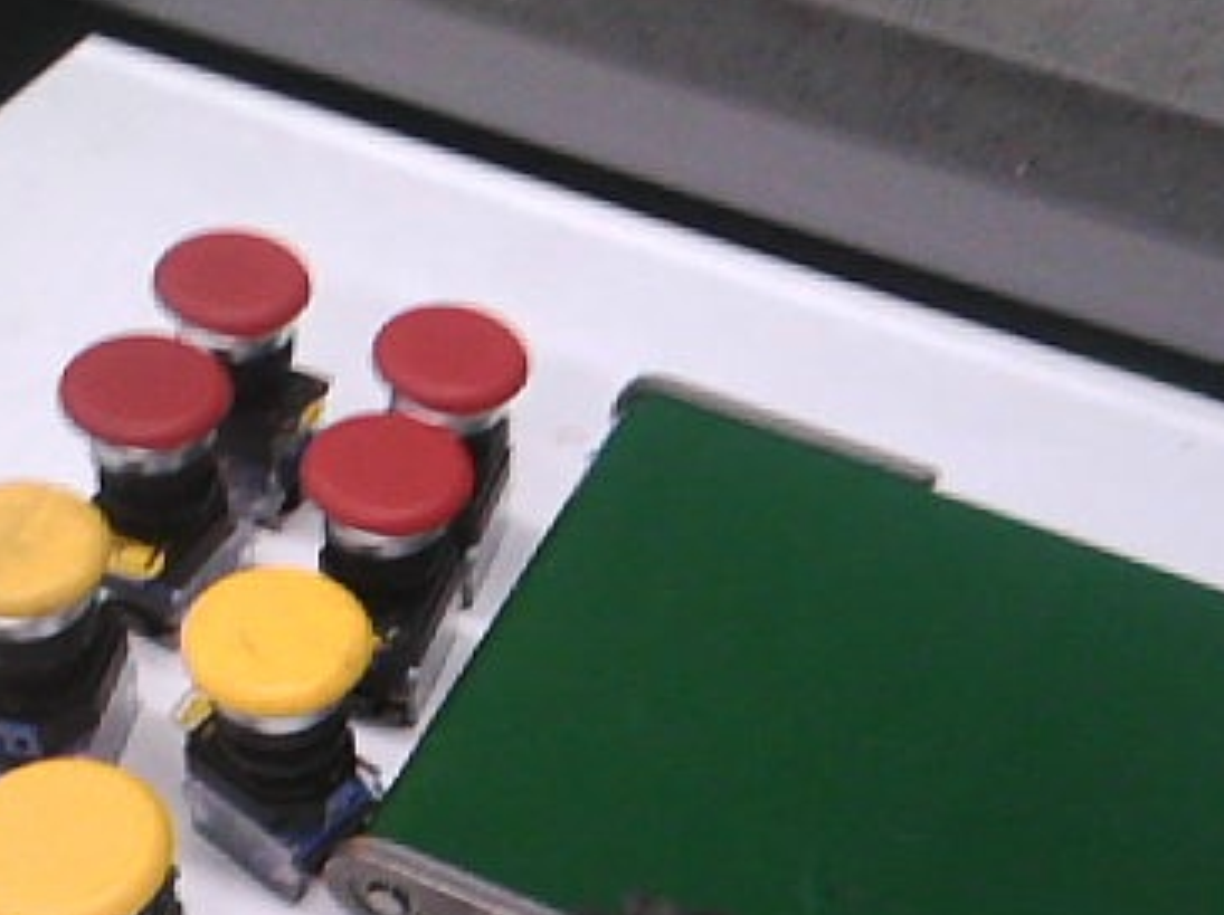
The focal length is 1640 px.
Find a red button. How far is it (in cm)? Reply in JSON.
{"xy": [451, 356], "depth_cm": 39.3}
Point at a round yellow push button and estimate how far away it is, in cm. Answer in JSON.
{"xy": [62, 849], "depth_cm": 29.7}
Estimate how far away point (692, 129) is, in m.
0.55
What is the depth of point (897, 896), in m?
0.32
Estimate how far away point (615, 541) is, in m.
0.37
